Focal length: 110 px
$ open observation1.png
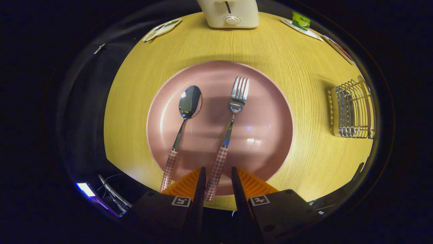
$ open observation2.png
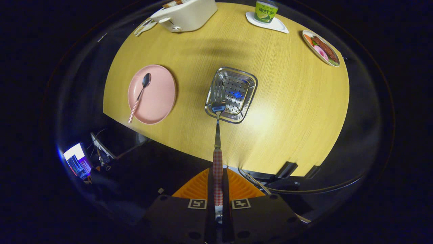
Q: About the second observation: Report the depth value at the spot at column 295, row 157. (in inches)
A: Somewhere near 11.6 inches.
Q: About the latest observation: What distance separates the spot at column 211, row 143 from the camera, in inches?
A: It's roughly 12.5 inches from the lens.
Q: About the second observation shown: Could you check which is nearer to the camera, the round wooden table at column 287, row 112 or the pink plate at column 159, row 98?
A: The round wooden table is nearer the lens.
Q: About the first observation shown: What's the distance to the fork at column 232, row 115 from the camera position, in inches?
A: Roughly 5.8 inches from the viewpoint.
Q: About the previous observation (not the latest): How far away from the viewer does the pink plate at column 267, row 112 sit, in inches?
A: About 5.3 inches from the camera.
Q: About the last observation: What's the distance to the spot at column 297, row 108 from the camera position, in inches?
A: Close to 9.7 inches.
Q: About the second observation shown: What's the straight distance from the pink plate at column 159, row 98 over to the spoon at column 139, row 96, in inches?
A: About 3.5 inches, straight-line.
